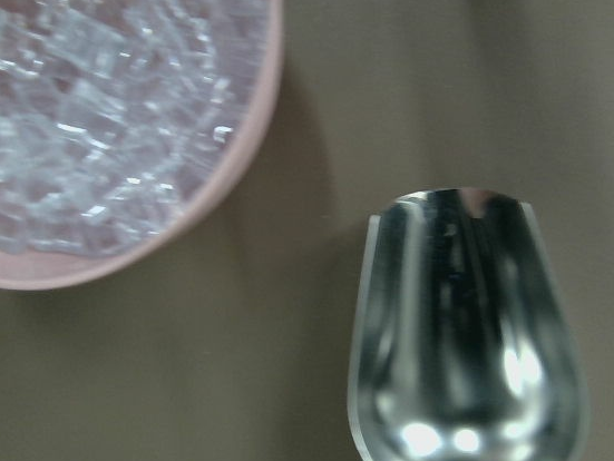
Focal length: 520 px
the surface at x=460, y=98 distance from lens (inches):
10.4
depth at the surface at x=416, y=229 (inches):
9.7
the surface at x=245, y=271 z-depth (inches):
11.2
line length the surface at x=416, y=229 to the surface at x=137, y=439 (inches):
7.9
the surface at x=137, y=439 distance from lens (inches):
11.7
the surface at x=385, y=163 / the surface at x=245, y=271 distance (inches):
3.8
